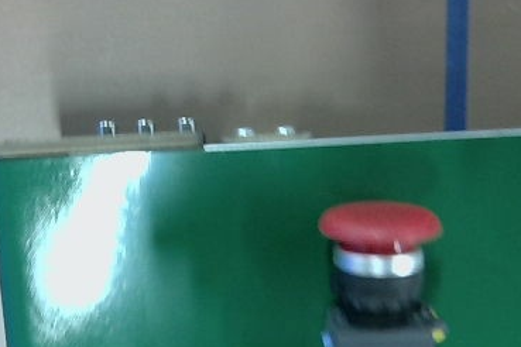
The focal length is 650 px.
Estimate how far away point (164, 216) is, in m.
0.237
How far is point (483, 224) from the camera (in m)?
0.239
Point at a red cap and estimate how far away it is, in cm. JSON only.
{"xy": [373, 227], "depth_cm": 22.4}
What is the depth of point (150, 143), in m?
0.231
